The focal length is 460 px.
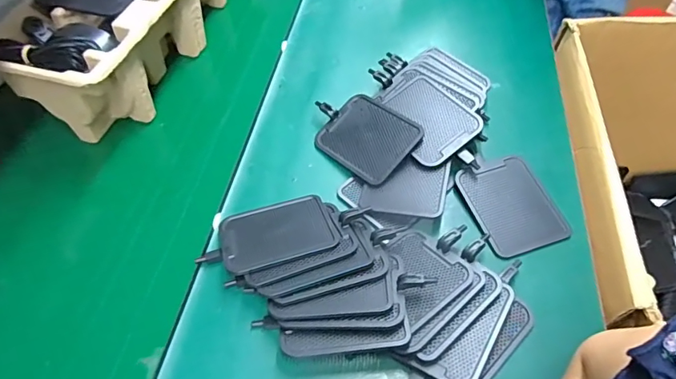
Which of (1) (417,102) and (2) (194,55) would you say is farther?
(2) (194,55)

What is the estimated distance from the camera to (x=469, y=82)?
1.708 ft

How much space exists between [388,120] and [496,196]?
0.436ft

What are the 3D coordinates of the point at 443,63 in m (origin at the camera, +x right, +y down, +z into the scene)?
(0.124, -0.149, 0.547)

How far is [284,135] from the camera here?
51.2 centimetres

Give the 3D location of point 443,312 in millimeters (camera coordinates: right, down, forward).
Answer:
(84, 98, 369)

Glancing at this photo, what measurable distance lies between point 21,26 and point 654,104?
79.1cm

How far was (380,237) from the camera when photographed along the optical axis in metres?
0.411

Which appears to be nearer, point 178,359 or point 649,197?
point 178,359

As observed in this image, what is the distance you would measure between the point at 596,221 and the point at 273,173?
12.39 inches

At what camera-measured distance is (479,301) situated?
0.377 m

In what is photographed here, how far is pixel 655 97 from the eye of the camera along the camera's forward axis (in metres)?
0.652

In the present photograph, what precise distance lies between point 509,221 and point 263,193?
23.9cm

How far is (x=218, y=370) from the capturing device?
35.9 cm

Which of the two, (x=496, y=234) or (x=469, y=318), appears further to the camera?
(x=496, y=234)

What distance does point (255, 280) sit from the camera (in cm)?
37.8

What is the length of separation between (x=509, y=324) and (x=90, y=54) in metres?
0.448

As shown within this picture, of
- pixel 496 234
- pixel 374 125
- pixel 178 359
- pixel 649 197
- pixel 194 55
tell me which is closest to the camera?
pixel 178 359

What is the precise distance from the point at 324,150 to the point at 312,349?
21.8cm

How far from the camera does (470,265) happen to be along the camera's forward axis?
0.395m

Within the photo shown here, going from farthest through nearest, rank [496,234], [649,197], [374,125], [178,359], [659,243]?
[649,197]
[659,243]
[374,125]
[496,234]
[178,359]

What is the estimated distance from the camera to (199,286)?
0.396 metres

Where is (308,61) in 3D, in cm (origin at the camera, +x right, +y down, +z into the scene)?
(-3.7, -16.1, 58.4)
